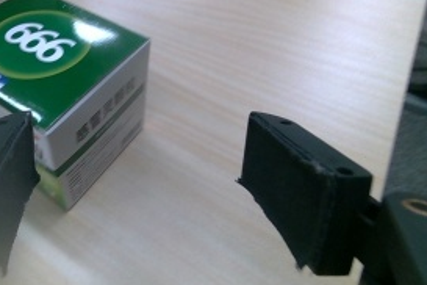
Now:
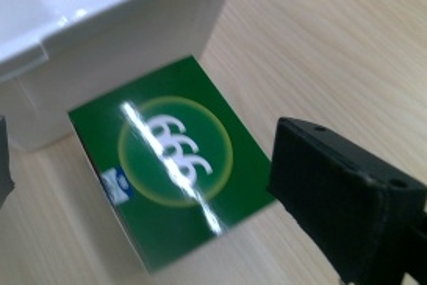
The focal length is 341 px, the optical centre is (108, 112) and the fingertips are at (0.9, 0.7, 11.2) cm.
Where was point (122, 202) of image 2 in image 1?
out of view
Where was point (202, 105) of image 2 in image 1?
[54, 10]
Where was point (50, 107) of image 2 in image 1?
out of view
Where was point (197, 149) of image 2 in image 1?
[58, 35]
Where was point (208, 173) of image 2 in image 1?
[72, 45]
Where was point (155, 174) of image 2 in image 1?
[24, 60]
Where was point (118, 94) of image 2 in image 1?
out of view
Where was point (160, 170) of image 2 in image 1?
[27, 56]
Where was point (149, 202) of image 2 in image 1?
[25, 81]
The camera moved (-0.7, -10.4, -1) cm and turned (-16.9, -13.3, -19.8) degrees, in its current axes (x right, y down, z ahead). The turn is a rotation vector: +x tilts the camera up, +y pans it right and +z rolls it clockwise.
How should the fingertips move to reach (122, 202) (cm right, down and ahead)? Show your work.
In image 1: out of view, so can't triangulate
Depth ≈ 15.4 cm
Right of the camera = (x - centre x) * depth / focal length = (122 - 108) * 15.4 / 341 = 0.6 cm
Down from the camera = (y - centre y) * depth / focal length = (202 - 112) * 15.4 / 341 = 4.1 cm
From the fingertips = (right, down, depth) - fingertips = (0.6, 4.1, 15.4) - (0.9, 0.7, 11.2) = (-0.3, 3.4, 4.2) cm
Between the fingers? no
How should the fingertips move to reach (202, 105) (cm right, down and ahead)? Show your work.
In image 1: (54, 10)
Lens distortion: small
Without the rotation = (54, 10) rotated by (16.9, 13.3, 19.8) degrees = (193, -113)
Shift in y = -113 - 105 = -218 px
Pixels from centre = -113 - 112 = -225 px
Depth = (focal length * move down - pixels from centre * move ahead) / shift = (341 * (-10.4) - (-225) * (-1)) / (-218) = (-3546.4 - 225) / (-218) = -3771.4 / (-218) = 17.3 cm
Right of the camera = (x - centre x) * depth / focal length = (202 - 108) * 17.3 / 341 = 4.8 cm
Down from the camera = (y - centre y) * depth / focal length = (105 - 112) * 17.3 / 341 = -0.4 cm
From the fingertips = (right, down, depth) - fingertips = (4.8, -0.4, 17.3) - (0.9, 0.7, 11.2) = (3.9, -1.1, 6.1) cm
Between the fingers? no
